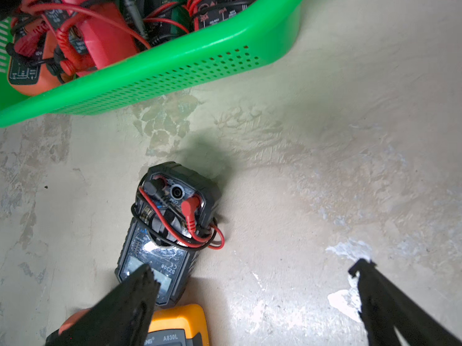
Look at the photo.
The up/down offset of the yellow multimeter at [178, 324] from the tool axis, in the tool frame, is 11.7 cm down.
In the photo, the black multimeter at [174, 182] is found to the left of the gripper.
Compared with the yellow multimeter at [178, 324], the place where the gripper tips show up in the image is higher.
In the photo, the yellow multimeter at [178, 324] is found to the left of the gripper.
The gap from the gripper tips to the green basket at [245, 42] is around 11.3 cm.
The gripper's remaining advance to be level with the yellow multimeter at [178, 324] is 4.0 cm.
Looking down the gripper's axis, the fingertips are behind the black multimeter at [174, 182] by 8.9 cm.
